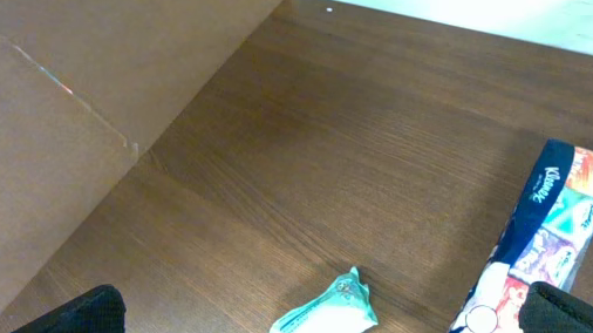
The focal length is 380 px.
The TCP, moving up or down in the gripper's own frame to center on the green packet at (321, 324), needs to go 22.6 centimetres down.
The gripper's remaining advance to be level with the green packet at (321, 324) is 19.7 centimetres.
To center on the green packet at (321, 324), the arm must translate left.
